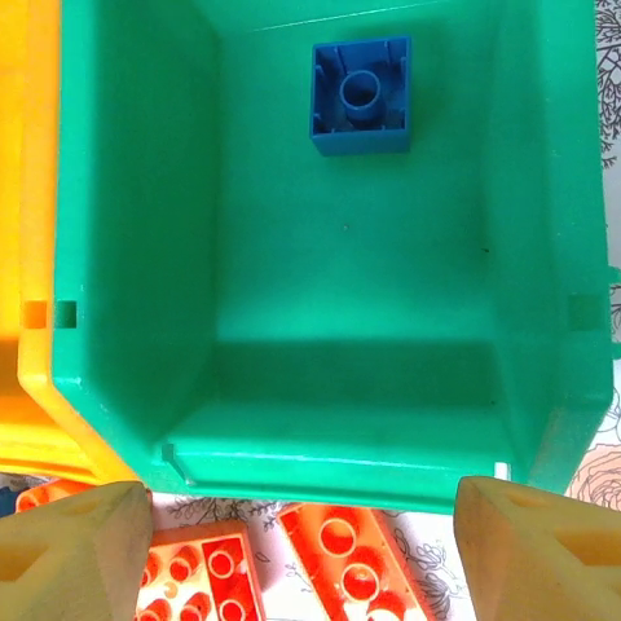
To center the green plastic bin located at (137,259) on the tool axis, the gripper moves 4 centimeters to the left and 3 centimeters up.
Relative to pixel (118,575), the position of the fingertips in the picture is higher.
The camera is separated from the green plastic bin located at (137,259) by 14 centimeters.
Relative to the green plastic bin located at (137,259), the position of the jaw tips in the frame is lower.
